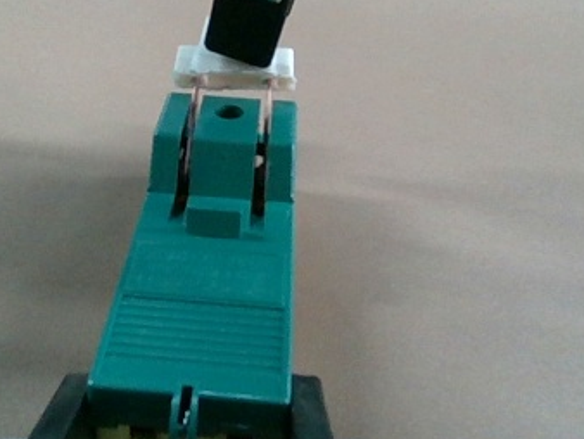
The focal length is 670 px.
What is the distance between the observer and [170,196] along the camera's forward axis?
0.189 m

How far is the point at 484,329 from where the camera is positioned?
206 millimetres

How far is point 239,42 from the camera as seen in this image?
8.11 inches

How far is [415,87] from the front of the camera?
334 millimetres

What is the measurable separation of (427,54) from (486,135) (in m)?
0.085

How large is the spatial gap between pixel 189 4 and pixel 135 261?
0.877 ft

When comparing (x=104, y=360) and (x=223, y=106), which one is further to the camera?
(x=223, y=106)

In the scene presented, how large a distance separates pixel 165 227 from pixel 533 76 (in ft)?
0.828

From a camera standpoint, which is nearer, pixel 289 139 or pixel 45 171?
pixel 289 139

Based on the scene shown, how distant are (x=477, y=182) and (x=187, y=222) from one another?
5.47 inches

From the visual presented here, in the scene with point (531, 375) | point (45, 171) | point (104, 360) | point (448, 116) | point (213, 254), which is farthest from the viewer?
point (448, 116)

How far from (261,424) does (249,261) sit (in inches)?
1.72

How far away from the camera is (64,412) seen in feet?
0.455

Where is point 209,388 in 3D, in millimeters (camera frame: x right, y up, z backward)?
(-17, -35, -141)

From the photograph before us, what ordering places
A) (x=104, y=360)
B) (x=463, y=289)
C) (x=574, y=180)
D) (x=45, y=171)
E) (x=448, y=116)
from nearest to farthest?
(x=104, y=360), (x=463, y=289), (x=45, y=171), (x=574, y=180), (x=448, y=116)

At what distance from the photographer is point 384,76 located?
0.340 metres

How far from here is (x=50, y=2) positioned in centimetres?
37.7

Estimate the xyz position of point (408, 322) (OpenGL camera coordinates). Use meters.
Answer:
(0.035, -0.031, -0.205)

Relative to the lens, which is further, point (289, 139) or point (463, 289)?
point (463, 289)

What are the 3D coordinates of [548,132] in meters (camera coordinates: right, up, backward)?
(0.116, 0.040, -0.311)

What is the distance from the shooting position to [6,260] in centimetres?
20.6

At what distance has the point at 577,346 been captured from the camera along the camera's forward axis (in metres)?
0.204

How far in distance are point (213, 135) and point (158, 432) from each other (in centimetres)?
8.2
